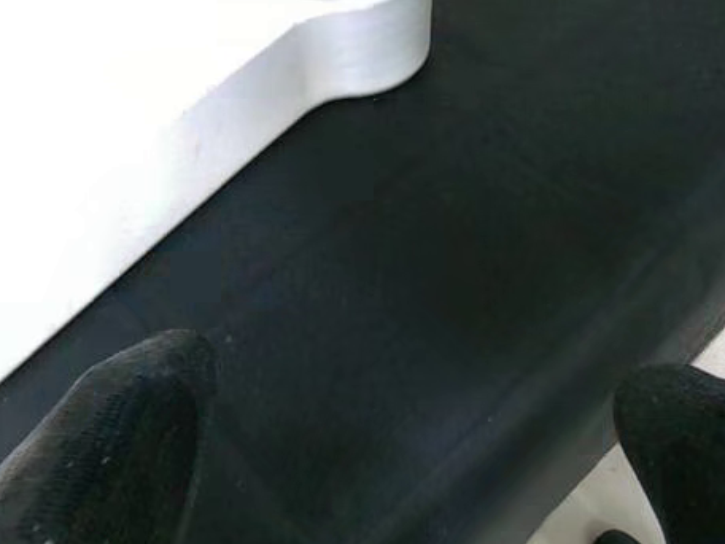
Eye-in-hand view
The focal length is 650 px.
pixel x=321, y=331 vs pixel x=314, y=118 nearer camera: pixel x=321, y=331
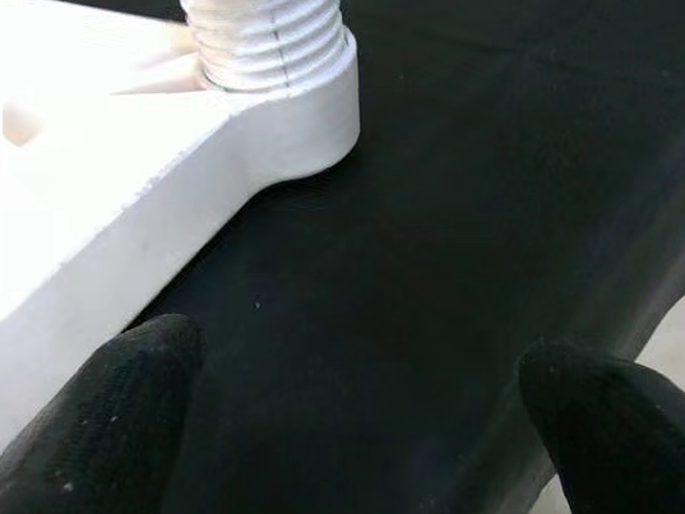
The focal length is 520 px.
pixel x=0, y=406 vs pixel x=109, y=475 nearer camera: pixel x=109, y=475
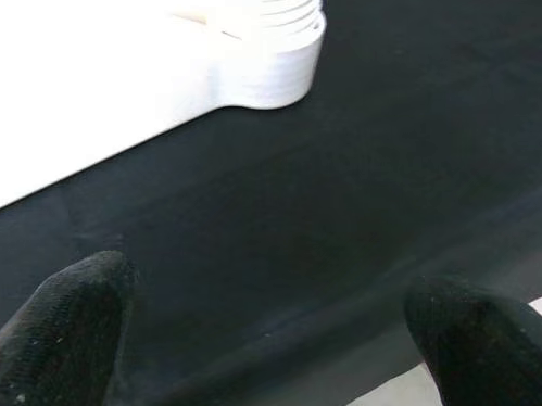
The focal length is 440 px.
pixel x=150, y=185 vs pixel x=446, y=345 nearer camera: pixel x=446, y=345
